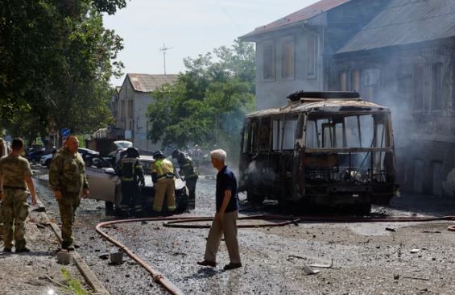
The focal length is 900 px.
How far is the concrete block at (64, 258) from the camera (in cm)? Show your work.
Opposite edges: (64, 249), (64, 264)
Actual size ≈ 20.3 cm
Size in pixels = 264 − 249 = 15 px
Depth = focal length × actual size ÷ size in pixels = 900 × 20.3 ÷ 15 = 1218.0 cm
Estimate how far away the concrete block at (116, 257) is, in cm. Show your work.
Opposite edges: (118, 250), (118, 265)
Actual size ≈ 19.8 cm
Size in pixels = 265 − 250 = 15 px
Depth = focal length × actual size ÷ size in pixels = 900 × 19.8 ÷ 15 = 1188.0 cm
